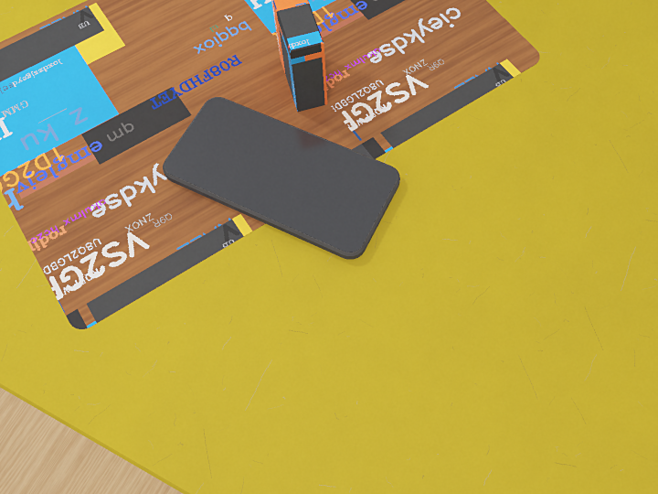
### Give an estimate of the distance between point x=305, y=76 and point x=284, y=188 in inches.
3 in

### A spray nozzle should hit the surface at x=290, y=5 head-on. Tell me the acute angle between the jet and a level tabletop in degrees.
90°

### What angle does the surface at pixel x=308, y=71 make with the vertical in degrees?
0°

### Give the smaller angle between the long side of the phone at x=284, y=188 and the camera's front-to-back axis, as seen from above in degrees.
59°

